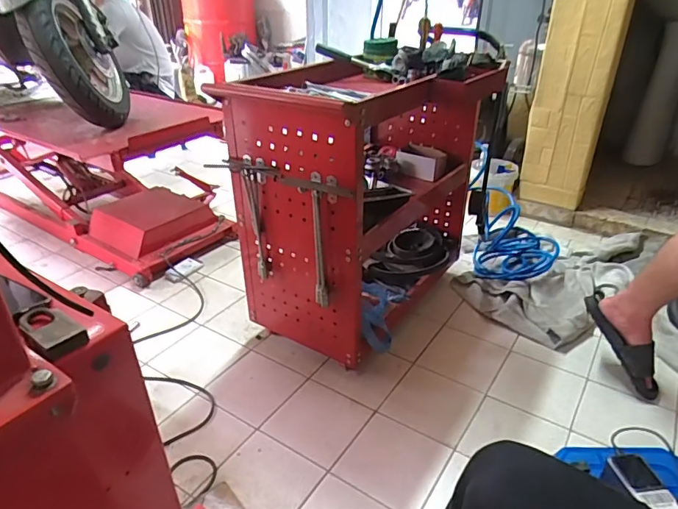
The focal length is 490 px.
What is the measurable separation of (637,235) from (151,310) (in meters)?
1.875

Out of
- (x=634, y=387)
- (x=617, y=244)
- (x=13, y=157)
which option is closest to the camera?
(x=634, y=387)

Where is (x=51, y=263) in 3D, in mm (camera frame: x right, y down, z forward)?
(-1115, 36, 1885)

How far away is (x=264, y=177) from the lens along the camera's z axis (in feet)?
3.660

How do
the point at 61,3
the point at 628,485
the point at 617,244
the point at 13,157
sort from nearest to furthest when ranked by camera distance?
the point at 628,485
the point at 61,3
the point at 617,244
the point at 13,157

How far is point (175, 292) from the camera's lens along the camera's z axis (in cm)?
168.2

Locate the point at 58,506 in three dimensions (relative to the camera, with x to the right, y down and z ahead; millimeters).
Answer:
(-488, 438, 847)

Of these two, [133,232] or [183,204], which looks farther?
[183,204]

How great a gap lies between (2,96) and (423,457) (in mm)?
2474

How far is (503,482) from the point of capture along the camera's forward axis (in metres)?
0.427

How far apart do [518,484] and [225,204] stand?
6.278 ft

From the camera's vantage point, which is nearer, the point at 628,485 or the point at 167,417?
the point at 628,485

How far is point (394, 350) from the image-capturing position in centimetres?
138.6

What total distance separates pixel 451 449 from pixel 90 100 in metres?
1.441

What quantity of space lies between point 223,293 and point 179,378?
42.6cm

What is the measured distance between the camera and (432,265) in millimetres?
1595

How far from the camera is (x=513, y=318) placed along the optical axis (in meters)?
1.526

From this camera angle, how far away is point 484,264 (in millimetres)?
1841

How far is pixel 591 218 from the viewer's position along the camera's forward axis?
219.1 centimetres

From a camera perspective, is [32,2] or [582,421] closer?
[582,421]

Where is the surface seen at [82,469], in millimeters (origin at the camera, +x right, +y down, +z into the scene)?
(-473, 397, 898)

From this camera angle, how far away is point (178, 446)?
1112 millimetres

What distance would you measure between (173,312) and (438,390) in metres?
0.867
